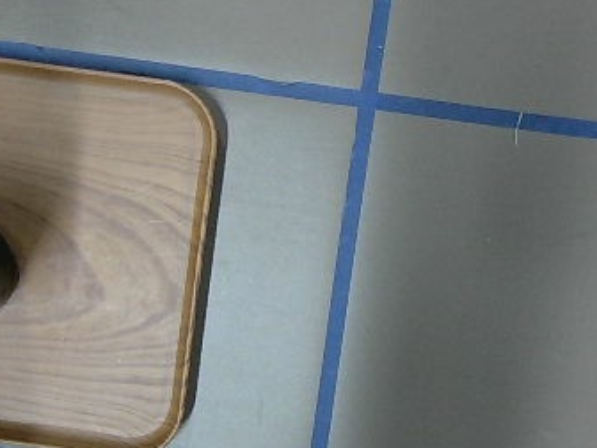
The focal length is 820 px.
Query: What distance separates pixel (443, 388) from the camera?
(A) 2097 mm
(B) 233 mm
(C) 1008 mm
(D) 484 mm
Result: (D)
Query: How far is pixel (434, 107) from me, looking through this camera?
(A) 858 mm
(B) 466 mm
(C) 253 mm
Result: (B)
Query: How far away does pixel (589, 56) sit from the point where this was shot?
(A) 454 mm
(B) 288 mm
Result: (A)
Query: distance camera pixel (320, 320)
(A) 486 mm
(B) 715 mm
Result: (A)
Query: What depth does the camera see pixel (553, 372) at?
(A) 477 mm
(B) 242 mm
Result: (A)
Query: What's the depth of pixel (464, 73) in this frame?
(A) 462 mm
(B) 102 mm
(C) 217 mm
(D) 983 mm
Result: (A)
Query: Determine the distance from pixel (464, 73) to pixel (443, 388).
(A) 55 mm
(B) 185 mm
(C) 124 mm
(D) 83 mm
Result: (B)
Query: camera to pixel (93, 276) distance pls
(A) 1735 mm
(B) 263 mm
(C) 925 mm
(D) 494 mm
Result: (D)
